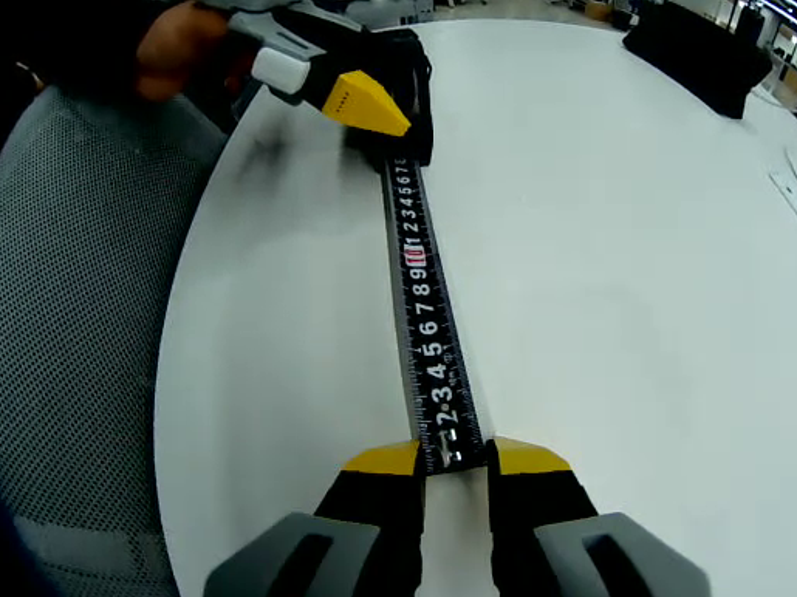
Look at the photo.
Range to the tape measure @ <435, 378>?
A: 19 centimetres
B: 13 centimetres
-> B
